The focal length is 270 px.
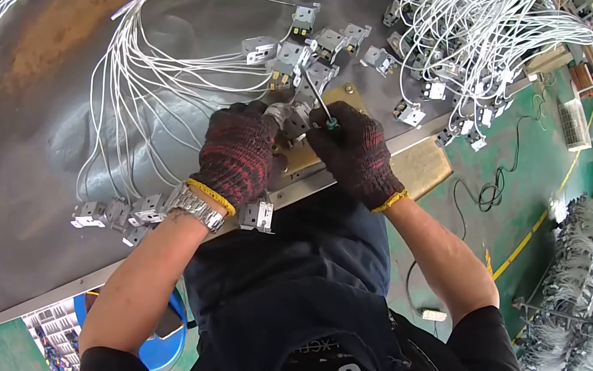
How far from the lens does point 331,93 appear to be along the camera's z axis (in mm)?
407

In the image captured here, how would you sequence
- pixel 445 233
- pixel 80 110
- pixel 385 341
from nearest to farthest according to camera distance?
1. pixel 385 341
2. pixel 445 233
3. pixel 80 110

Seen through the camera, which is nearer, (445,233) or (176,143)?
(445,233)

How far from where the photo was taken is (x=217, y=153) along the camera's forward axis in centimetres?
26.9

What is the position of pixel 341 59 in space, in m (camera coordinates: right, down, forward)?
(0.086, -0.222, 0.429)

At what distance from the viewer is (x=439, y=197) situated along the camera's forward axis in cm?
125.0

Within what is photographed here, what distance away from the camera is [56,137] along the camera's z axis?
32.5cm

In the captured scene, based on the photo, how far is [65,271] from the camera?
30.6 centimetres

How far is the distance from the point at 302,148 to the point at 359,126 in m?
0.12

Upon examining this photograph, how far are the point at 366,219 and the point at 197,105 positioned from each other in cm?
34.7

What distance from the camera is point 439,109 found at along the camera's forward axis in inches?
17.78

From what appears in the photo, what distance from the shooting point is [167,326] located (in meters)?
0.48

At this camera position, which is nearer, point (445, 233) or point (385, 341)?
point (385, 341)

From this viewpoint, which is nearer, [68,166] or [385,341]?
[385,341]

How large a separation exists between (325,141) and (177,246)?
7.91 inches

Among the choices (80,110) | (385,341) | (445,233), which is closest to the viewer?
(385,341)

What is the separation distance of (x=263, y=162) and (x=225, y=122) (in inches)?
2.59

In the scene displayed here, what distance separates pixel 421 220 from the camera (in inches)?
11.60

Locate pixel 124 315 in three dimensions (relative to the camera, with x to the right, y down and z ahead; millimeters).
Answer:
(-161, 126, 192)

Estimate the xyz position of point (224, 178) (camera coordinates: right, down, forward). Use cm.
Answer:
(-7.1, -0.8, 25.7)

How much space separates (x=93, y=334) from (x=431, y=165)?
1414 millimetres

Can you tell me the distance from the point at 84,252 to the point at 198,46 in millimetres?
392

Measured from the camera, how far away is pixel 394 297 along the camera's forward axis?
1.23 metres
